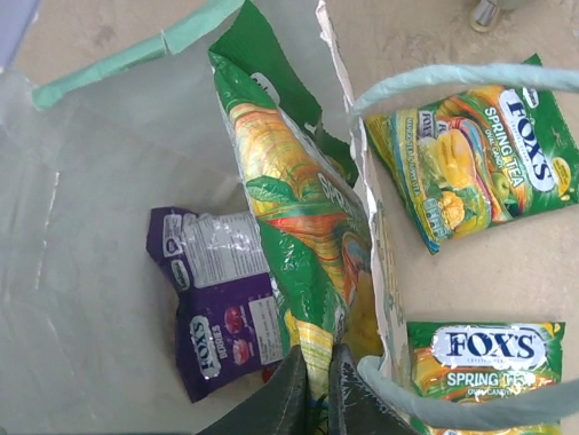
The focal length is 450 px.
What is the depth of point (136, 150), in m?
0.25
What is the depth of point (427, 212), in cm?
37.3
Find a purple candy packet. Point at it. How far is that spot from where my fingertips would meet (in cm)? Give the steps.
Where the fingertips would meet: pixel (322, 353), depth ≈ 14.8 cm
Purple candy packet: pixel (209, 256), depth ≈ 31.6 cm
Forward = object depth − fingertip depth = 31.6 − 14.8 = 16.8 cm
Right of the fingertips ≈ -8.9 cm
Down from the fingertips ≈ -4.0 cm
Distance = √(forward² + right² + down²) = √(16.8² + (-8.9)² + (-4.0)²) = 19.4 cm
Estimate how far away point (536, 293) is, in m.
0.40
